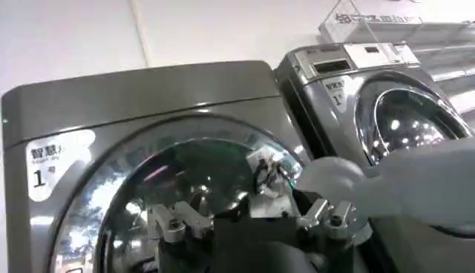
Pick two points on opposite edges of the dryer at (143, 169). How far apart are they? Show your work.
Real size ≈ 63.8 cm
Opposite edges: (5, 181), (306, 156)
Size in pixels = sqrt((306 - 5)^2 + (181 - 156)^2) = 302 px
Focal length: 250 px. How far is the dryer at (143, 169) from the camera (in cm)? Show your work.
Distance = focal length * real size / size in pixels = 250 * 63.8 / 302 = 52.8 cm
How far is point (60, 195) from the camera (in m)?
0.436
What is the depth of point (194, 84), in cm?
64.1
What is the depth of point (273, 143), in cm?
61.9
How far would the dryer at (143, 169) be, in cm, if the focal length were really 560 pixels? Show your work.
Distance = focal length * real size / size in pixels = 560 * 63.8 / 302 = 118.3 cm
